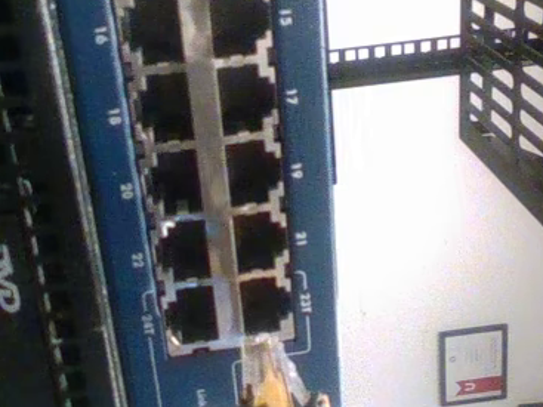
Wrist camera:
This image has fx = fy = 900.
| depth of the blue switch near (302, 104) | 15.9 cm |
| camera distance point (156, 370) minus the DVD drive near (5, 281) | 2.3 cm |
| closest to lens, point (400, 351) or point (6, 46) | point (6, 46) |
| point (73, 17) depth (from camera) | 14.6 cm |
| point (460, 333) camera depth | 439.9 cm |
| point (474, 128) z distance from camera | 60.3 cm |
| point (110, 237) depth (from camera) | 16.3 cm |
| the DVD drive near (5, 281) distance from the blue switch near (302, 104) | 5.9 cm |
